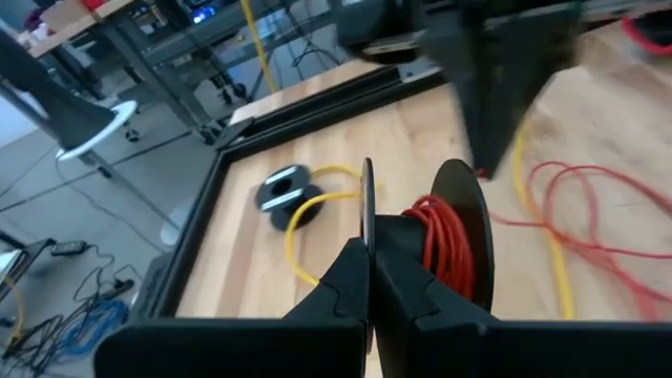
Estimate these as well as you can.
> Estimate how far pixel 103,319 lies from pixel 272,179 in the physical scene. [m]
roughly 1.662 m
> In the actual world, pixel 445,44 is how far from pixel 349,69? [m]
roughly 0.421 m
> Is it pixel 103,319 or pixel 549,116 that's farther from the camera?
pixel 103,319
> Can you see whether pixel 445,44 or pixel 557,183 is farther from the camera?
pixel 557,183
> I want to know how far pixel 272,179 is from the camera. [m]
roughly 0.381 m
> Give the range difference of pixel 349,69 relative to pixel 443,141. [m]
roughly 0.213 m
